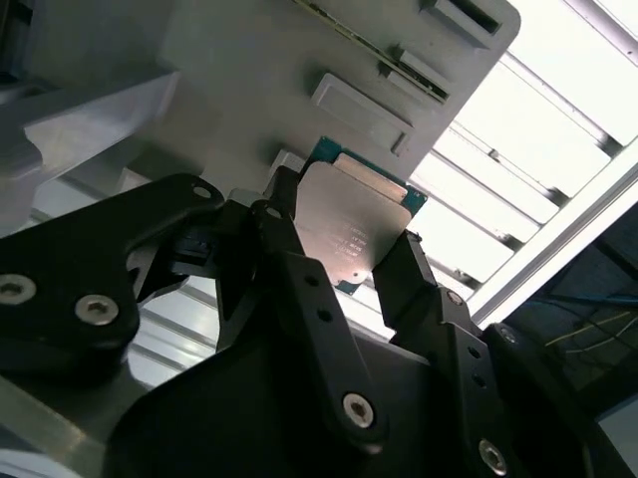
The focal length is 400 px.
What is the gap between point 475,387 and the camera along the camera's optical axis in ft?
0.262

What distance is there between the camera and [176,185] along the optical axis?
0.103 metres

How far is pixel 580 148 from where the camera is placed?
23.4 cm

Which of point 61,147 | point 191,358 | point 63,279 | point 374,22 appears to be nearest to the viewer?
point 63,279

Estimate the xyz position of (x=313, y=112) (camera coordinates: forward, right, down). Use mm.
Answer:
(219, -2, -69)

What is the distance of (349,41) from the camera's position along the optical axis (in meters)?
0.202

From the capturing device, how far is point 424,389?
82 millimetres

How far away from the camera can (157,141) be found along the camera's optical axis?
0.755ft

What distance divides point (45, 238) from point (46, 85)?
198 mm

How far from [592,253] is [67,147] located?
4.594 feet

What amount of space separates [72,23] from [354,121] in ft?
0.508

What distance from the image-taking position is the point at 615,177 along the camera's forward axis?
9.45 inches

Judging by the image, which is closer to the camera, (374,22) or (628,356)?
(374,22)

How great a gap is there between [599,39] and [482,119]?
6.8 centimetres

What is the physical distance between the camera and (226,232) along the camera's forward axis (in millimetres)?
104

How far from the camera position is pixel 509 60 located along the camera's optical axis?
0.692 feet

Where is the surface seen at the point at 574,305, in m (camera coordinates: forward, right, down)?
(1.274, 0.839, 0.223)

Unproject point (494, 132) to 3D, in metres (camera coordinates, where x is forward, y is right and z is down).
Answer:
(0.230, 0.104, -0.061)

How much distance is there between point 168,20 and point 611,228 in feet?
4.385

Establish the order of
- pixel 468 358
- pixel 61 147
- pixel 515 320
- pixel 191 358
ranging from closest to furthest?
pixel 468 358 → pixel 61 147 → pixel 191 358 → pixel 515 320

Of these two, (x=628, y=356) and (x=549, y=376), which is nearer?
(x=549, y=376)

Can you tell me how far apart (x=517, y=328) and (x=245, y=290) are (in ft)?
4.718
